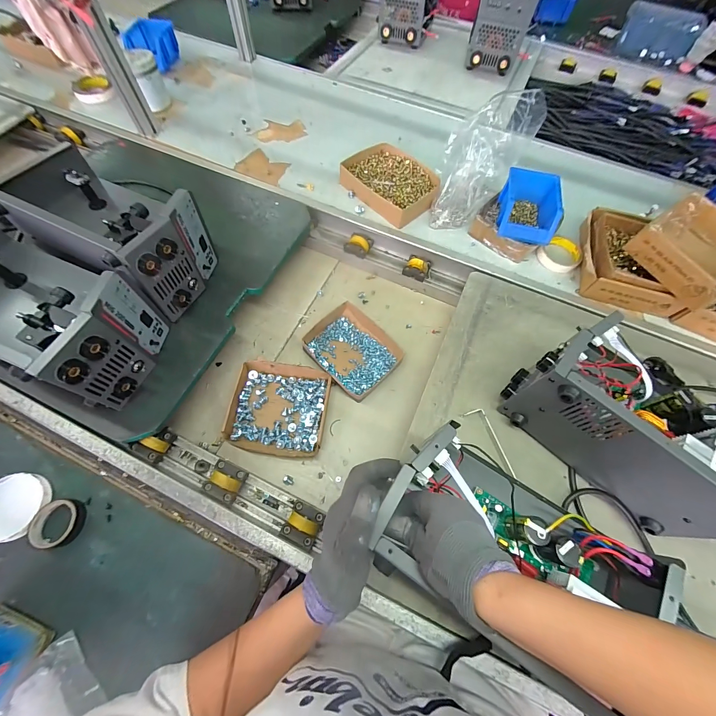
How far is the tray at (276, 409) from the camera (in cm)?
57.4
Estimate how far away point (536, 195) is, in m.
0.615
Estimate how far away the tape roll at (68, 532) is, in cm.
41.9
